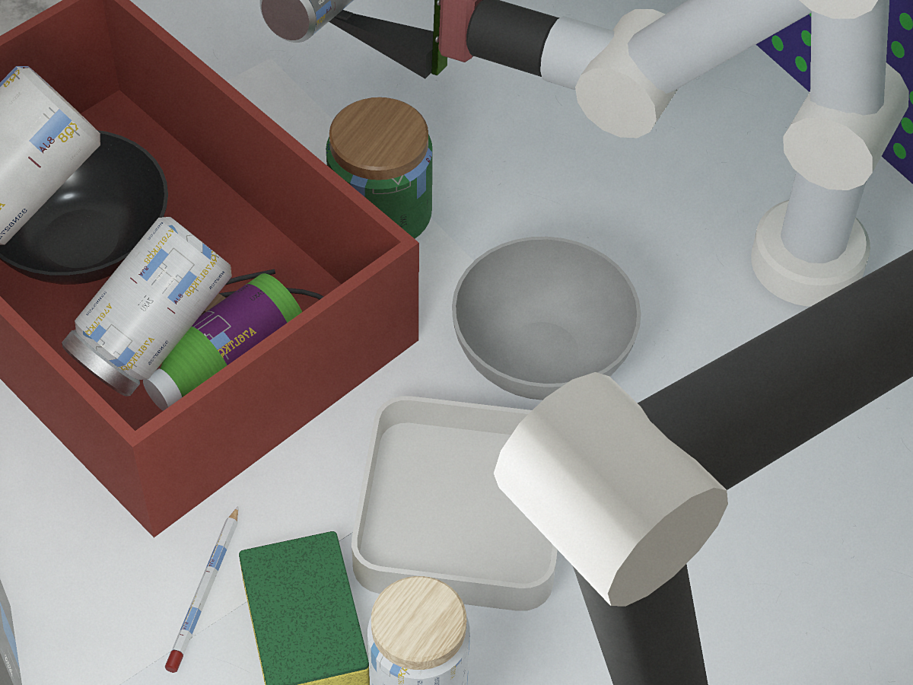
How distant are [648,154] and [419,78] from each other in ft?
0.700

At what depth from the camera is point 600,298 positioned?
140.0cm

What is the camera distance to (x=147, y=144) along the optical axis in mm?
1516

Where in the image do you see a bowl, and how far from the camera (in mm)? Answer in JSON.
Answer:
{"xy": [92, 217], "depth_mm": 1463}

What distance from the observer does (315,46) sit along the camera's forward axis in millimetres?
1593

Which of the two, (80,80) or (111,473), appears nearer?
(111,473)

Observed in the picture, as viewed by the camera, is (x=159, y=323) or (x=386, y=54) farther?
(x=386, y=54)

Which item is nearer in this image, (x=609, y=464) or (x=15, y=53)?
(x=609, y=464)

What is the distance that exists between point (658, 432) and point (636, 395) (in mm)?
711

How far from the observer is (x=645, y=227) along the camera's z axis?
1.476m

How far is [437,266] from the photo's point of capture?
4.751 ft

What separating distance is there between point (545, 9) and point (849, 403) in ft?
3.157

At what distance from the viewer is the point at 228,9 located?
5.313 feet

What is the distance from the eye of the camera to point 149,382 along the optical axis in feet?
4.340

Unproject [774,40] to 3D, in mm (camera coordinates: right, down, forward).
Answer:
(279, -265, 1578)

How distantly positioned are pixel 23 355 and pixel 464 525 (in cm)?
33.7

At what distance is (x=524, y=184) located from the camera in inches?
59.14

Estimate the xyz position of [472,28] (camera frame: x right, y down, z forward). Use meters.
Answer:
(0.012, -0.249, 1.425)
